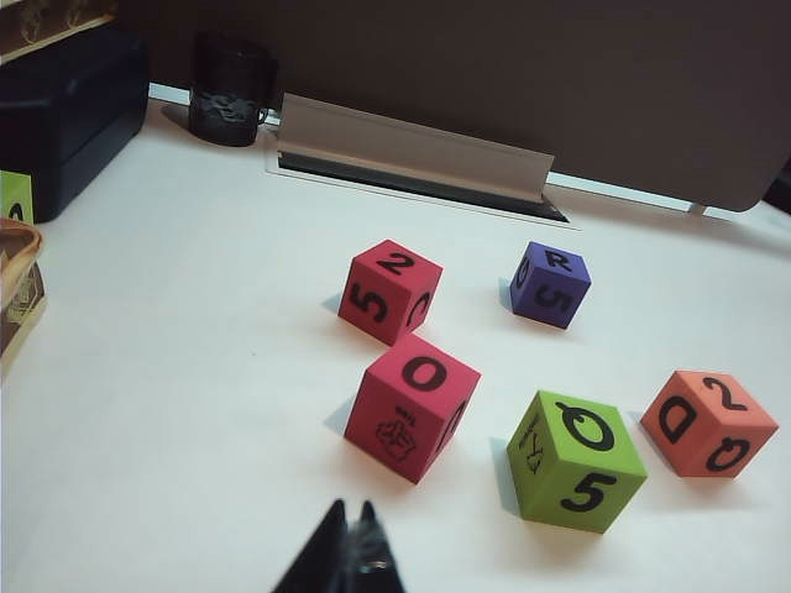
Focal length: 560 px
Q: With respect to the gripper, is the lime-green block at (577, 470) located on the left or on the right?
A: Right
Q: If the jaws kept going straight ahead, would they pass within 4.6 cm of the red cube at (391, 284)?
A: Nope
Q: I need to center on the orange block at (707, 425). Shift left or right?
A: Right
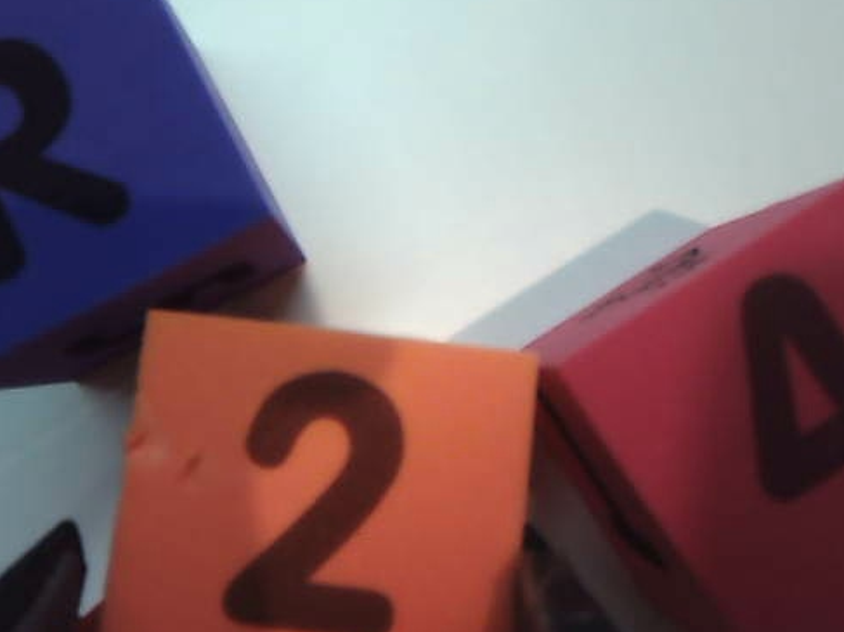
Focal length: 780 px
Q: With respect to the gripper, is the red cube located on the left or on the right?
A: Right
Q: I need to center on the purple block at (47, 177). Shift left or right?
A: Left
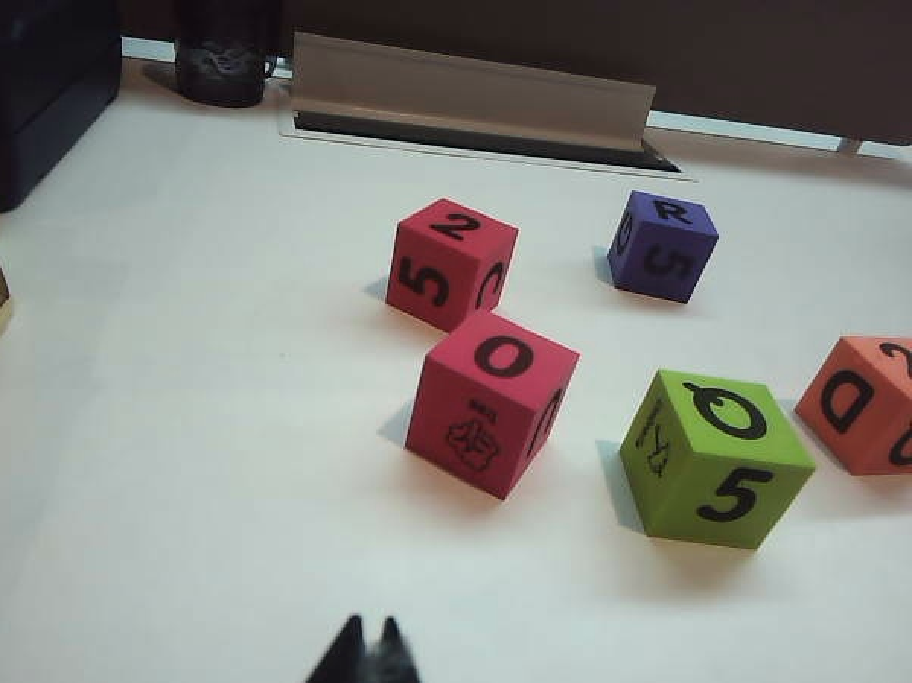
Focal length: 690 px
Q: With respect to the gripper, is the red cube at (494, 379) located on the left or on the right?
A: Right
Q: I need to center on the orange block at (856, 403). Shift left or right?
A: Right
